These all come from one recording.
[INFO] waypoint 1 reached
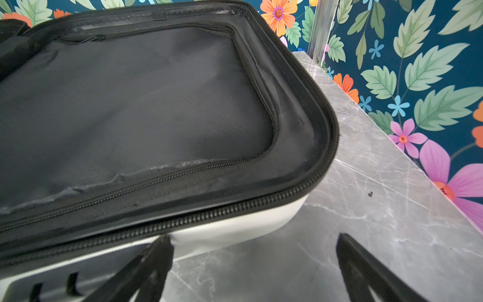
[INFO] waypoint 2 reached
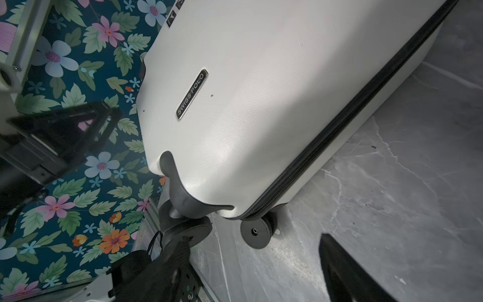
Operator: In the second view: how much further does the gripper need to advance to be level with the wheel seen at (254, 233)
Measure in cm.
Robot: The gripper's remaining advance to be level with the wheel seen at (254, 233) is 14.3 cm.
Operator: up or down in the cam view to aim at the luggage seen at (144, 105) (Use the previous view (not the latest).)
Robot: Pointing the TCP at the luggage seen at (144, 105) means moving it in the image up.
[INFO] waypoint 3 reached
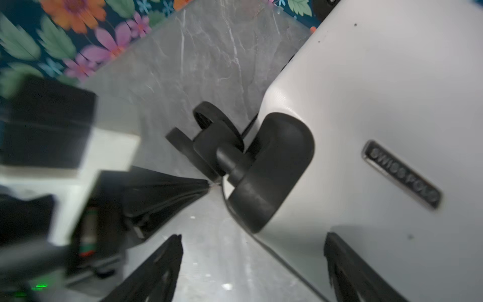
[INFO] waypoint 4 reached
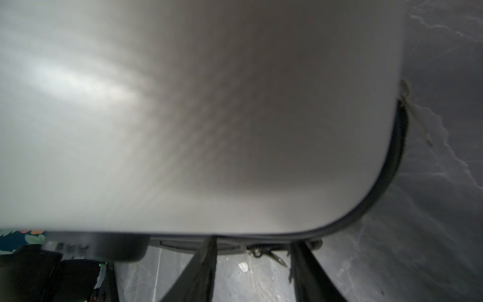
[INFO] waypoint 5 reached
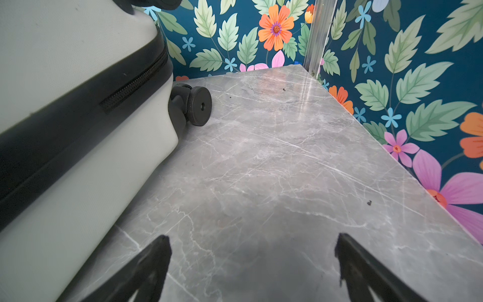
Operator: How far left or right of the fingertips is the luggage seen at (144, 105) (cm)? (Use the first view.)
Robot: The lateral shift required before the jaws line up with the luggage seen at (144, 105) is 9.4 cm left.
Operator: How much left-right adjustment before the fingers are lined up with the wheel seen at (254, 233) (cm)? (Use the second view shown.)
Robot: The lateral move that lines the hand up with the wheel seen at (254, 233) is 0.9 cm right.
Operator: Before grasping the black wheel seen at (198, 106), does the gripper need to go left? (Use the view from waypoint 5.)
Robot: Yes.
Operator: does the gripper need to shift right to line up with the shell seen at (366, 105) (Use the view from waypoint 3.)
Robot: Yes.
